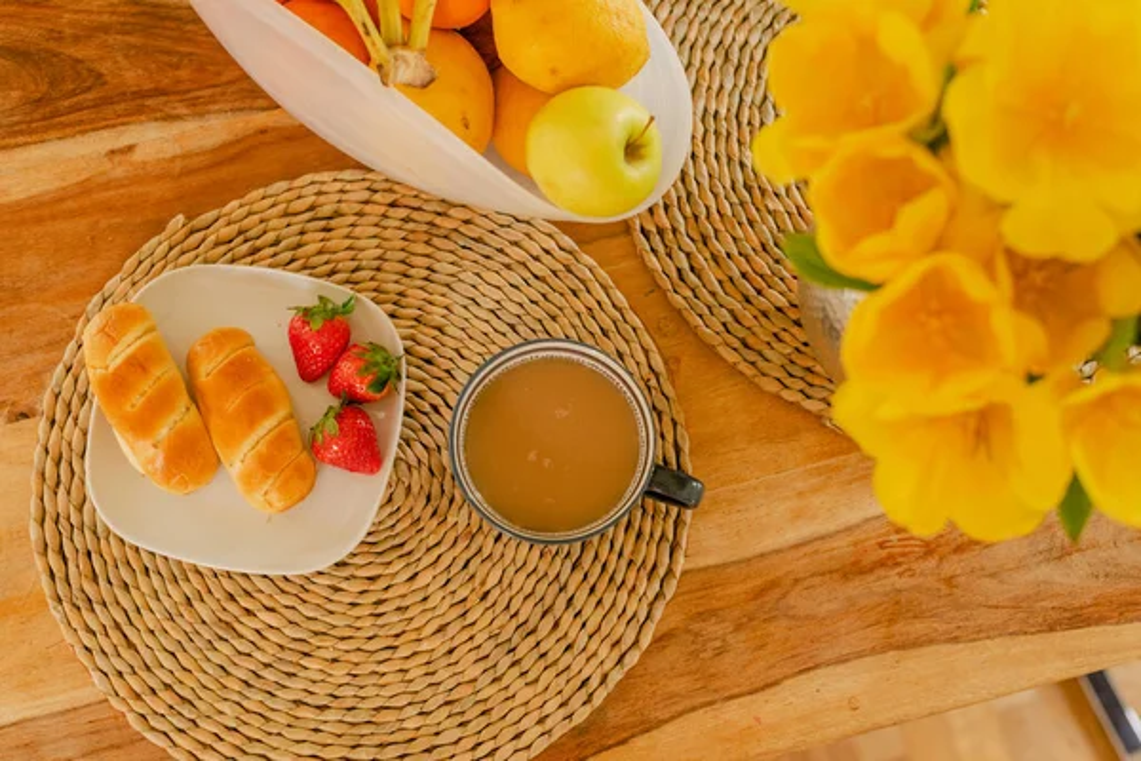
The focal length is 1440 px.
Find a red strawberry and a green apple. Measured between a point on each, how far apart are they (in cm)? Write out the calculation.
Red strawberry: at (318, 335), depth ≈ 74.6 cm
Green apple: at (594, 151), depth ≈ 68.2 cm
Offset in the image plane ≈ 16.6 cm
Depth offset = 74.6 - 68.2 = 6.4 cm
Distance = sqrt(offset in the image plane^2 + depth offset^2) = sqrt(16.6^2 + 6.4^2) = 17.8 cm
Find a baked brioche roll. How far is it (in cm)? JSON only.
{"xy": [147, 400], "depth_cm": 73.1}
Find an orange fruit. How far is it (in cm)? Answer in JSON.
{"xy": [457, 90], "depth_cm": 69.9}
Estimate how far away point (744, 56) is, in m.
0.803
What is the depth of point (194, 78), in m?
0.802
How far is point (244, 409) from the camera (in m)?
0.737
